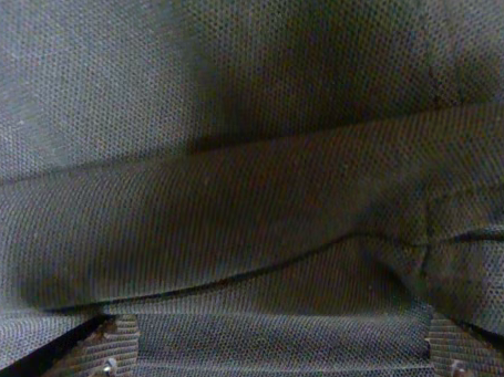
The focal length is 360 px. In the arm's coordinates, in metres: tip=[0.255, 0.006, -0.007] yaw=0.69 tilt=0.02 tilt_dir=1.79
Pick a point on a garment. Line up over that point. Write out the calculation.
Garment: at (288, 174)
Going straight down, the gripper lands at: (282, 319)
Gap right in the image ≈ 0.000 m
Gap up in the image ≈ 0.041 m
Image right, in the arm's axes = (cos(yaw), sin(yaw)) = (cos(0.69), sin(0.69)) = (0.771, 0.637)
Image up, in the arm's axes = (-sin(yaw), cos(yaw)) = (-0.637, 0.771)
Move = gap right × image right + gap up × image up = 0.000 × (0.771, 0.637) + 0.041 × (-0.637, 0.771) = (-0.026, 0.032) m
New position = tip + move = (0.255, 0.006) + (-0.026, 0.032) = (0.229, 0.038) m
Length of the move = √((-0.026)² + 0.032²) = 0.041 m
Lined up before the move (within 0.02 m)? 0.041 ≥ 0.02, so no
